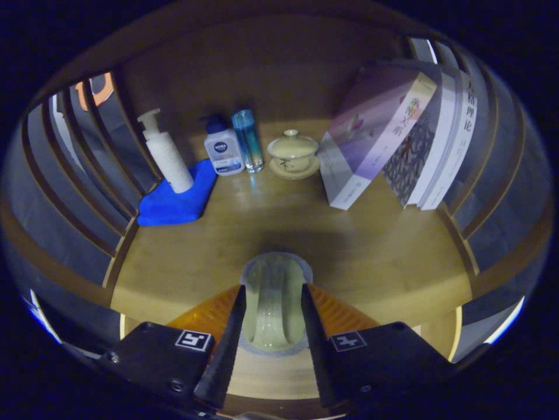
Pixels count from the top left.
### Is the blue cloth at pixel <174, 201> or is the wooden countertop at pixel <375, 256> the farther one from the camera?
The blue cloth is farther.

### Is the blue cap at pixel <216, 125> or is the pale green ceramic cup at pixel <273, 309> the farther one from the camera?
The blue cap is farther.

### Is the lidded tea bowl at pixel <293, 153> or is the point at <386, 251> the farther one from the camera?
The lidded tea bowl at pixel <293, 153> is farther.

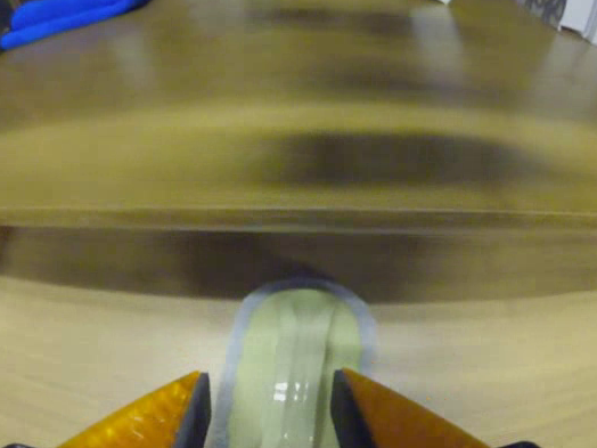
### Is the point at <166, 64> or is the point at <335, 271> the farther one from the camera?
The point at <335, 271> is farther.

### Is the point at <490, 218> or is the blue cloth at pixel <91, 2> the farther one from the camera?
The blue cloth at pixel <91, 2> is farther.

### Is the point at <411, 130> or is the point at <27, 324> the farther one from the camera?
The point at <27, 324> is farther.

